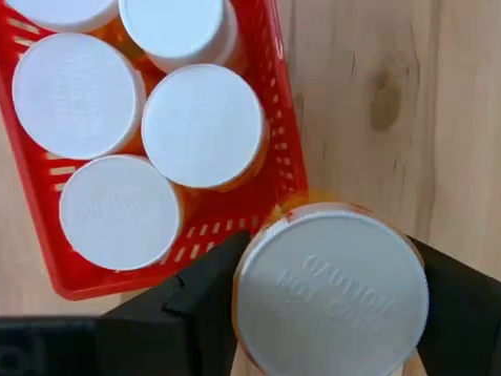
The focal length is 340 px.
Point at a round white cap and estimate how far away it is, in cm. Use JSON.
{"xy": [204, 138], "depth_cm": 12.2}
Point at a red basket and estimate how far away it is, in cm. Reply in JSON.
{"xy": [83, 282], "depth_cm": 14.4}
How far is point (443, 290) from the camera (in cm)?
7.6
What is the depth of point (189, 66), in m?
0.120
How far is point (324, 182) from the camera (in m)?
0.200
